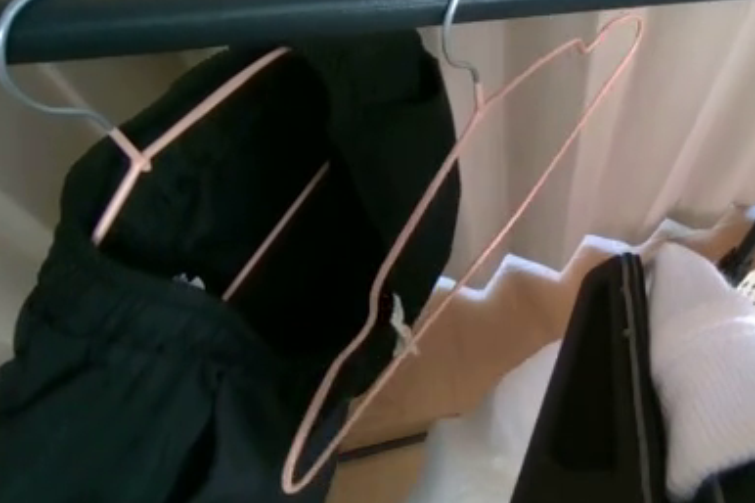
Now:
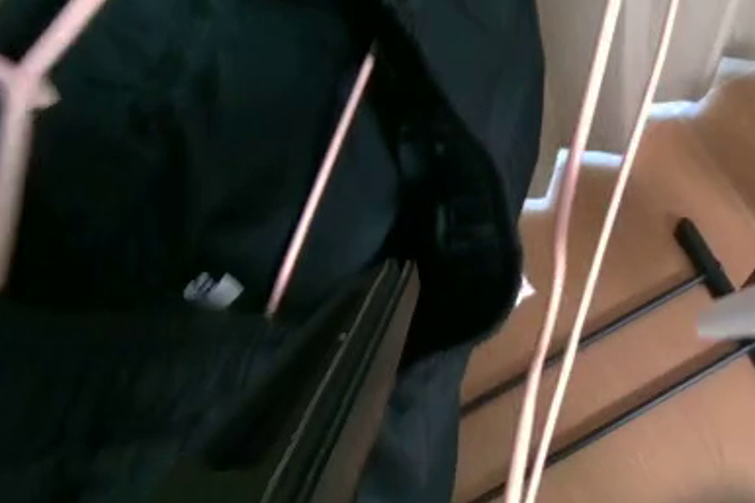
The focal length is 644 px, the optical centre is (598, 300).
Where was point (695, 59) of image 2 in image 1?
[635, 212]
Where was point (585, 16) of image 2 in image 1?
[546, 157]
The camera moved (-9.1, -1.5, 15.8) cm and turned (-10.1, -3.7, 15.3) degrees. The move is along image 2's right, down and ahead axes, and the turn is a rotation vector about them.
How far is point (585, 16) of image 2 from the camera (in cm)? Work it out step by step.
In image 1: (546, 157)
Lens distortion: small
Corrected for the turn = (546, 157) rotated by (10.1, 3.7, -15.3) degrees = (532, 49)
Parallax in x = 532 - 585 = -53 px
Pixels from centre = 532 - 598 = -66 px
Depth = (focal length * move right - pixels from centre * move ahead) / parallax = (644 * (-9.1) - (-66) * 15.8) / (-53) = (-5860.4 - (-1042.8)) / (-53) = -4817.6 / (-53) = 90.9 cm
